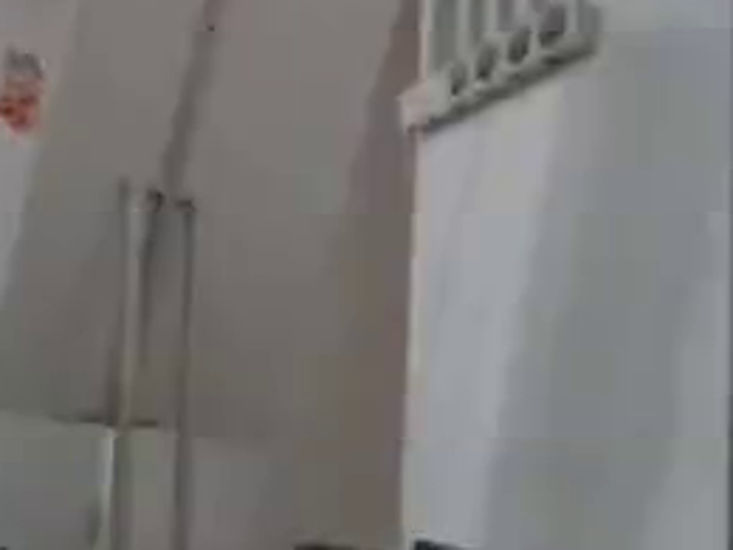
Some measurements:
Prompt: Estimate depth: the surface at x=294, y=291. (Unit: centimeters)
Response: 171.0 centimeters from the camera.

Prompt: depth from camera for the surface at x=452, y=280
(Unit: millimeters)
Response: About 2145 millimeters from the camera.

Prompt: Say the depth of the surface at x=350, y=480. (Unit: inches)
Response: Close to 151.8 inches.

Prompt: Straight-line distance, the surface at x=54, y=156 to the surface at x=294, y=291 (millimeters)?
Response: The distance is about 532 millimeters.

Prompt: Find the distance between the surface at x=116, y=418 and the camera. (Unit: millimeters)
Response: The camera is 1455 millimeters from the surface at x=116, y=418.

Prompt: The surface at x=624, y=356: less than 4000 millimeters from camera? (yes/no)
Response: Yes.

